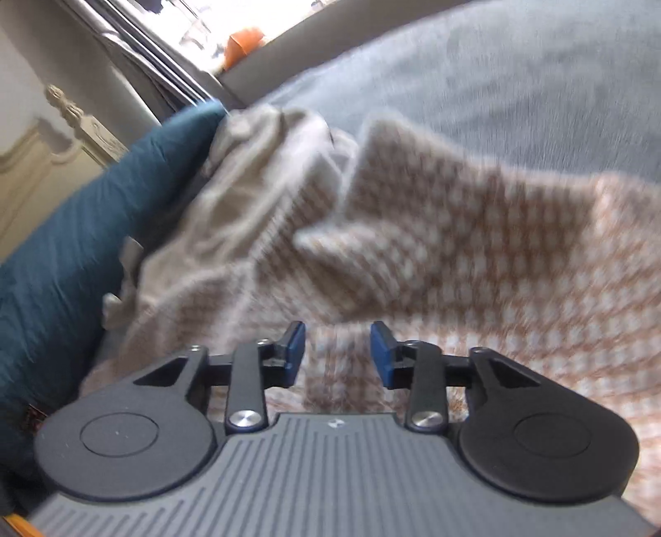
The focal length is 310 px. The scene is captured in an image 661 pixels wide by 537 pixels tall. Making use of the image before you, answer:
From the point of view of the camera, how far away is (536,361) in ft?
0.446

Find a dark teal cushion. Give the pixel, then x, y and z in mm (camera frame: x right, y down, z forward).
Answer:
(83, 231), at (-645, -87, 587)

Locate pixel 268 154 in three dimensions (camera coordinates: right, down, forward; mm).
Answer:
(-109, -178, 465)

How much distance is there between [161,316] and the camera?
0.323 meters

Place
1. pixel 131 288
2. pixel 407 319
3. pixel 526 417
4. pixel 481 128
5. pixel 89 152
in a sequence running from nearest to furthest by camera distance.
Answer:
pixel 526 417
pixel 407 319
pixel 481 128
pixel 131 288
pixel 89 152

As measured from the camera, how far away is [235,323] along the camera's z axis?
267 mm

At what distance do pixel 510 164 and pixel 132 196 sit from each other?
2.687ft

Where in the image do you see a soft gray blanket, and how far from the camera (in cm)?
[516,83], 28.2 cm

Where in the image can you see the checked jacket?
(474,247)

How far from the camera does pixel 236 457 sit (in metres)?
0.052

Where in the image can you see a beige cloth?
(247,165)

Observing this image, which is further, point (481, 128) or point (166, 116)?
point (166, 116)

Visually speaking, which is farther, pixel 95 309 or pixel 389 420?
pixel 95 309

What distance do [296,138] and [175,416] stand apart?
0.477 m

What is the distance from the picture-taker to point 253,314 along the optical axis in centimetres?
26.0

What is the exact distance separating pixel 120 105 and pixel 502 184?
1897 millimetres

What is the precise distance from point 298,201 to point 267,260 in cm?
5.9

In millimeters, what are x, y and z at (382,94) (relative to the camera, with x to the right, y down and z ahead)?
(77, -289, 461)

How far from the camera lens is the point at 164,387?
0.070 metres

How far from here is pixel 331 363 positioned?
0.196m

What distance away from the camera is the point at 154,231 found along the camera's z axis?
0.476 m
